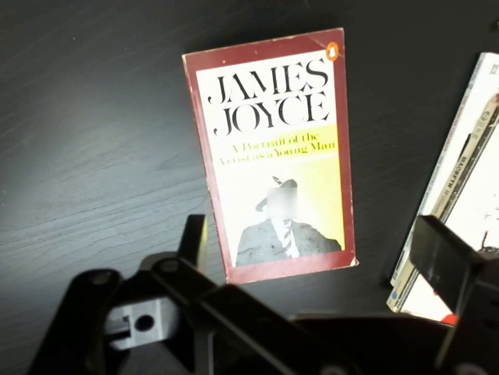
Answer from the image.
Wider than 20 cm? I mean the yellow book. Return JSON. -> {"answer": false}
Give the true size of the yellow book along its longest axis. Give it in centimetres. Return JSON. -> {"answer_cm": 17.5}
